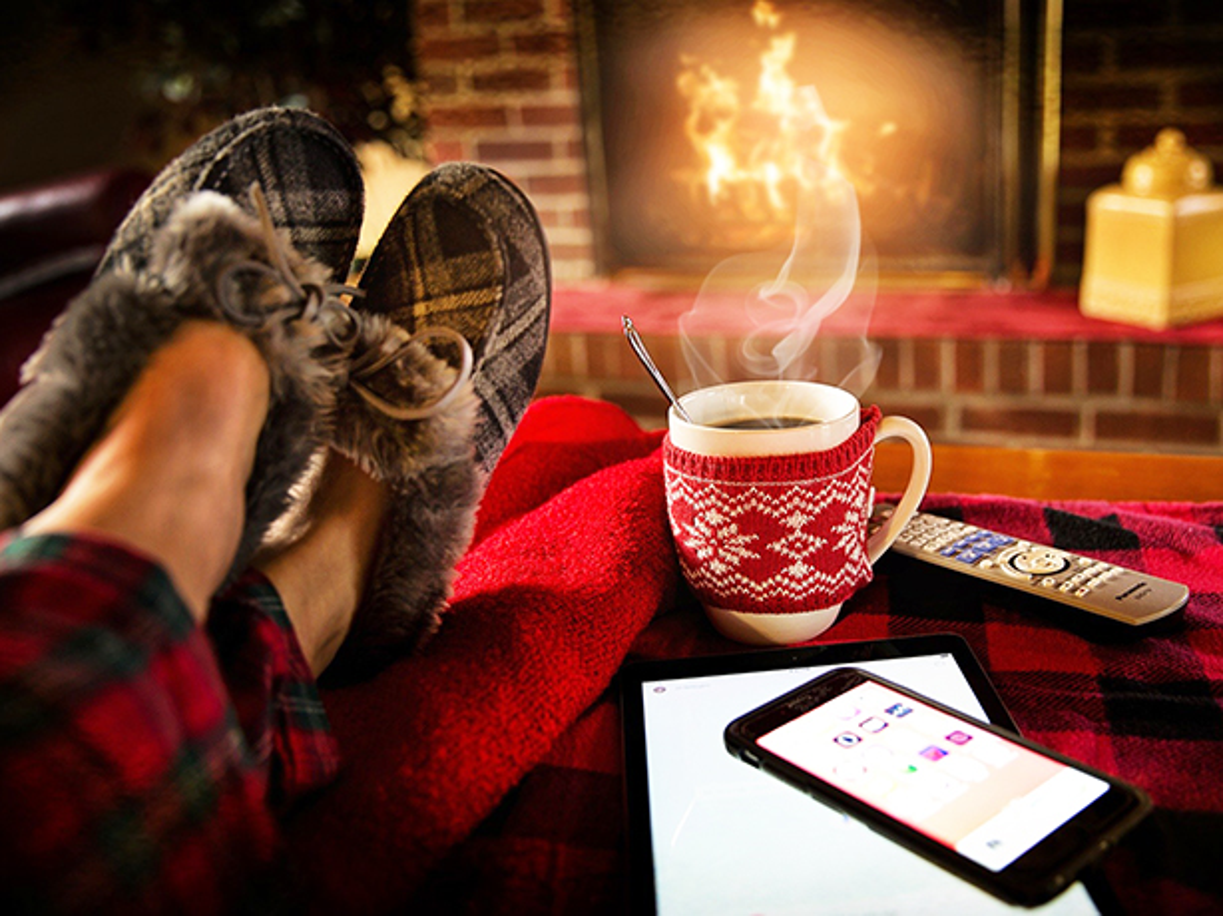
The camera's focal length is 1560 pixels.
How much distance separates the camera from pixel (287, 751)?
=> 56.1 centimeters
Can you tell me whether the remote control at pixel (1034, 568) or the smartphone at pixel (941, 783) is closer to the camera?
=> the smartphone
For this image, determine the depth of the white mug at pixel (781, 502).
=> 62.0 centimeters
In the actual world, pixel (1178, 668) is how far from the white mug at pixel (781, 502)?
=> 17.0 centimeters
